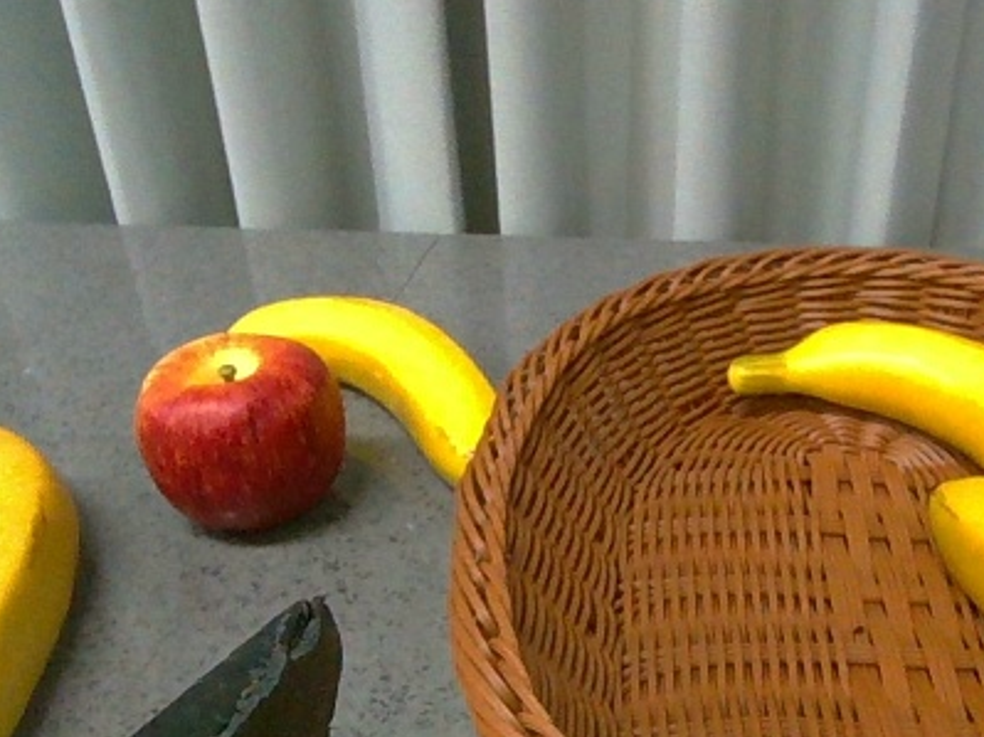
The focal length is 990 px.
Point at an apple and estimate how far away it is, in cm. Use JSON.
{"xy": [237, 410], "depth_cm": 34.5}
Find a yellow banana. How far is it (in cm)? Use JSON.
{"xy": [385, 351], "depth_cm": 42.1}
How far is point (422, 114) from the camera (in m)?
0.613
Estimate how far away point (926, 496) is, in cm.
37.5
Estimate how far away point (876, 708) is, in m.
0.285
